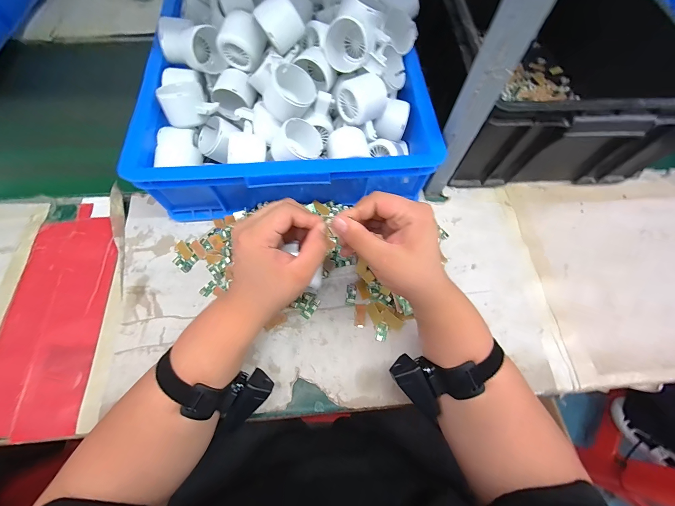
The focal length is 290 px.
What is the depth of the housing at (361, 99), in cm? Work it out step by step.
Edges: (361, 74), (361, 124)
Physical size ≈ 6.9 cm
Size in pixels = 124 - 74 = 50 px
Distance from the camera = focal length · physical size / size in pixels = 290 · 6.9 / 50 = 40.0 cm
